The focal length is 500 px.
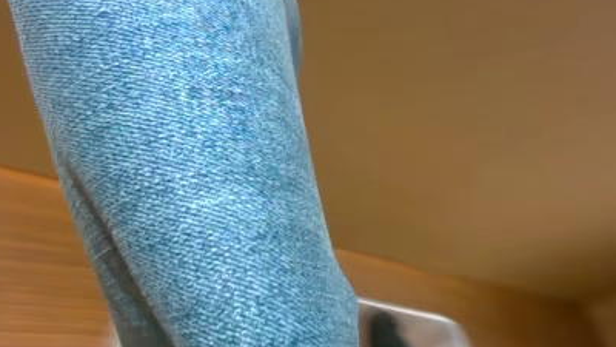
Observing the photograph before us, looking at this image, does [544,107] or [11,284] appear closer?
[11,284]

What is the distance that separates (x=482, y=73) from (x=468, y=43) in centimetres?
4.5

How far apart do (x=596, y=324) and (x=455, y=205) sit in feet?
2.013

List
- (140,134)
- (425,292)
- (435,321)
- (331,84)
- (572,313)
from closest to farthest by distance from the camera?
(140,134)
(331,84)
(435,321)
(425,292)
(572,313)

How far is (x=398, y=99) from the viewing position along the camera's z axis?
19.58 inches

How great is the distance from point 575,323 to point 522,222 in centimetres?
41.0

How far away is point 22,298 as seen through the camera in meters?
0.444

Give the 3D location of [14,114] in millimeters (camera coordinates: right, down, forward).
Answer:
(-277, -55, 460)

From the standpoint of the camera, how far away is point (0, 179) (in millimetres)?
501

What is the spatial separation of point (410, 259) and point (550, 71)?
386mm

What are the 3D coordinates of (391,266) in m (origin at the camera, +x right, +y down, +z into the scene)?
(0.128, 0.143, 0.772)

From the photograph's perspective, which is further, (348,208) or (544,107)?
(348,208)

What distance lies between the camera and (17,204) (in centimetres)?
49.7

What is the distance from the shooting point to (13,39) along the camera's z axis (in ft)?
1.293

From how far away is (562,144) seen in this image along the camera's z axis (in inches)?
23.03

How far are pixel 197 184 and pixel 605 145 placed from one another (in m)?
0.628

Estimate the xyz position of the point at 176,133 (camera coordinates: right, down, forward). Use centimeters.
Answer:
(-2.1, -0.6, 8.1)

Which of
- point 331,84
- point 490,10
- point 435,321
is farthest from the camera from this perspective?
point 435,321

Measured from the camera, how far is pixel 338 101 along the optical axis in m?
0.491

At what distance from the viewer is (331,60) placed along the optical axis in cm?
44.6

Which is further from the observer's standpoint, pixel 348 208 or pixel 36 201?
pixel 348 208

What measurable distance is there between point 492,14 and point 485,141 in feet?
0.592

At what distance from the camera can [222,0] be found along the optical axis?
0.302 ft
